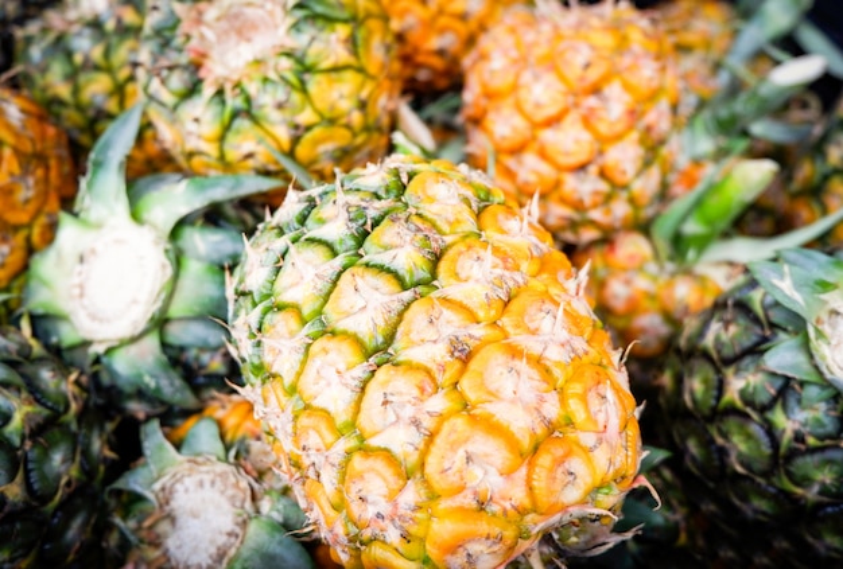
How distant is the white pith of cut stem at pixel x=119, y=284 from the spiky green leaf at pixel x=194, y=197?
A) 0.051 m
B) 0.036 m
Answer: B
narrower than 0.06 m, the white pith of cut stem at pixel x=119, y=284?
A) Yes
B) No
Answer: A
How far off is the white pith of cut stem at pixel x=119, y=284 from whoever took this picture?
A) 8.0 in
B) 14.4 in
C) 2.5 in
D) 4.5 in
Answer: B
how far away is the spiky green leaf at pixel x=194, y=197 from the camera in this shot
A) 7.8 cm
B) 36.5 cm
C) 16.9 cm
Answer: B
